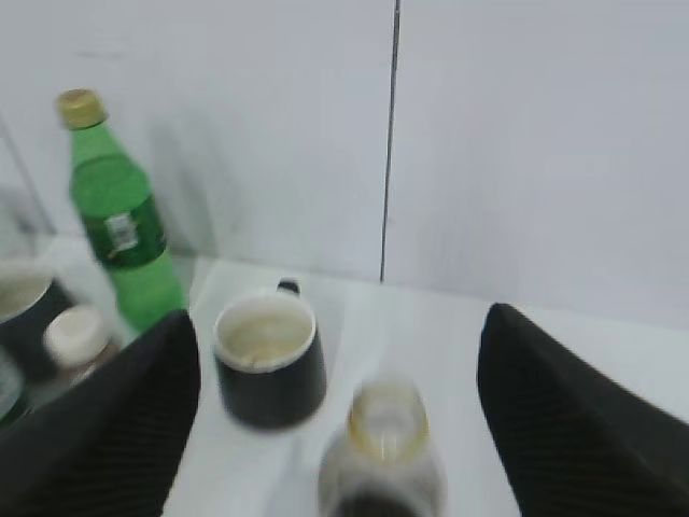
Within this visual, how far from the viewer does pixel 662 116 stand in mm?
365
